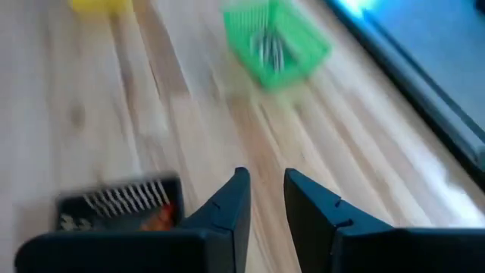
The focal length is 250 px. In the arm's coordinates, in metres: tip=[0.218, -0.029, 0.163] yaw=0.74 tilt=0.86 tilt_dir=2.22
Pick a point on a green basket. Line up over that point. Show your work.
Green basket: at (248, 17)
Where the gripper would land: (239, 232)
Offset right in the picture ≈ 0.007 m
Offset up in the picture ≈ 0.337 m
Picture right, in the arm's axes = (cos(yaw), sin(yaw)) = (cos(0.74), sin(0.74)) = (0.738, 0.674)
Picture up, in the arm's axes = (-sin(yaw), cos(yaw)) = (-0.674, 0.738)
Move = offset right × picture right + offset up × picture up = 0.007 × (0.738, 0.674) + 0.337 × (-0.674, 0.738) = (-0.222, 0.253) m
New position = tip + move = (0.218, -0.029) + (-0.222, 0.253) = (-0.004, 0.224) m
Length of the move = √((-0.222)² + 0.253²) = 0.337 m
Lined up before the move (within 0.02 m)? 0.337 ≥ 0.02, so no
